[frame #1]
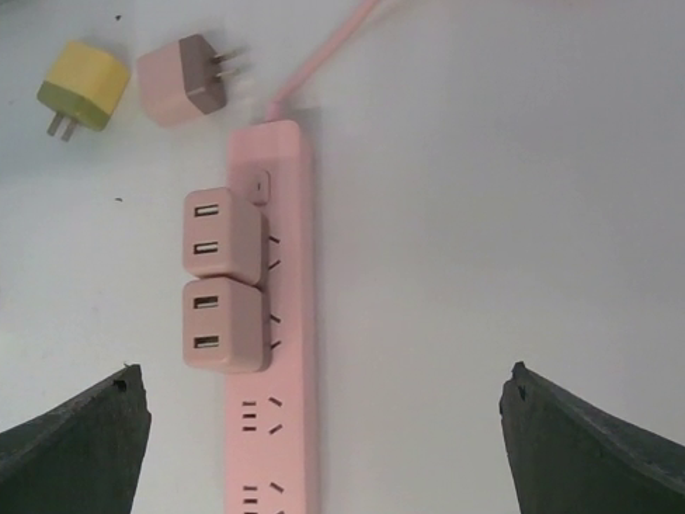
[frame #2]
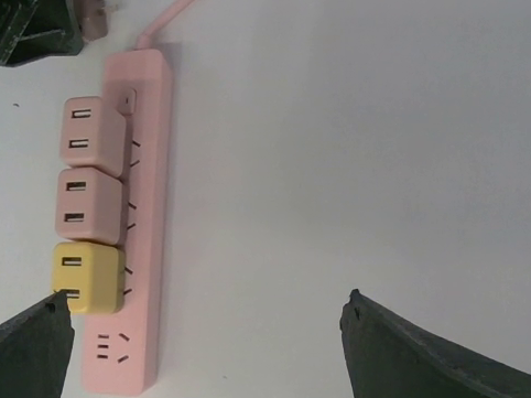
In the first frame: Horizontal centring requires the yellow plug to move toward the right.
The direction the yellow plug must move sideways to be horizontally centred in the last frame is right.
